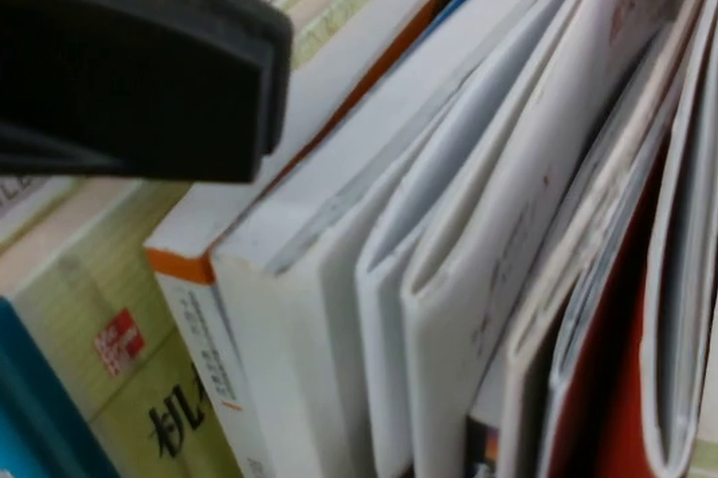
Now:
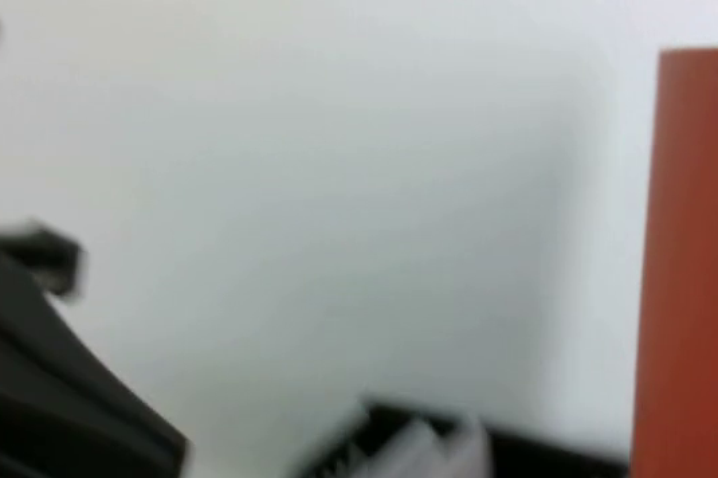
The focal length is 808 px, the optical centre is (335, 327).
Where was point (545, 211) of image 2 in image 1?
out of view
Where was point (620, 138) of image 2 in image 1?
out of view
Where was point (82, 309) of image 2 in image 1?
out of view
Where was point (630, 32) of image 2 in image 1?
out of view
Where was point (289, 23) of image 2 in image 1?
out of view
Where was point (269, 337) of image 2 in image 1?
out of view
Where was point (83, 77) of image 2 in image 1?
out of view
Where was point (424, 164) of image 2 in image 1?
out of view
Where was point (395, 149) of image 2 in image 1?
out of view
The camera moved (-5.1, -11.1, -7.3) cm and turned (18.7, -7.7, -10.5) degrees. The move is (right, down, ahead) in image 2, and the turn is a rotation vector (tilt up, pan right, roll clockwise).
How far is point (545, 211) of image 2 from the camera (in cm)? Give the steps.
Match in image 1: out of view, so can't triangulate
Estimated depth ≈ 43.4 cm
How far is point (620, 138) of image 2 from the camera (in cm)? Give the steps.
Match in image 1: out of view, so can't triangulate
Estimated depth ≈ 39.7 cm
